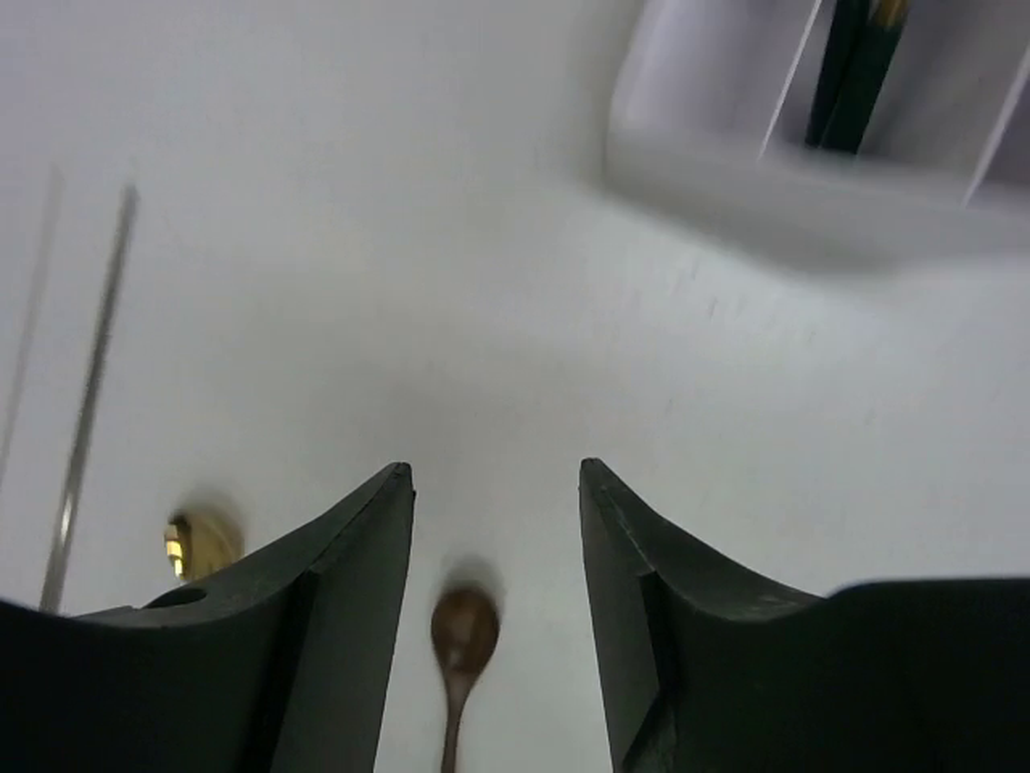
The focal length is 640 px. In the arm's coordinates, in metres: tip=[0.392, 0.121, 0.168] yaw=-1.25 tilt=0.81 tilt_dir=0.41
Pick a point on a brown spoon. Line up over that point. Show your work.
Brown spoon: at (467, 627)
Spot straight below the gripper: (535, 410)
Offset right in the image ≈ -0.032 m
Offset up in the image ≈ -0.098 m
Image right, in the arm's axes = (cos(yaw), sin(yaw)) = (cos(-1.25), sin(-1.25)) = (0.315, -0.949)
Image up, in the arm's axes = (-sin(yaw), cos(yaw)) = (0.949, 0.315)
Move = offset right × image right + offset up × image up = -0.032 × (0.315, -0.949) + (-0.098) × (0.949, 0.315) = (-0.103, -0.001) m
Goal = tip + move = (0.392, 0.121) + (-0.103, -0.001) = (0.289, 0.120) m
Distance to move = √((-0.103)² + (-0.001)²) = 0.103 m
Lined up already (within 0.02 m)? 0.103 ≥ 0.02, so no
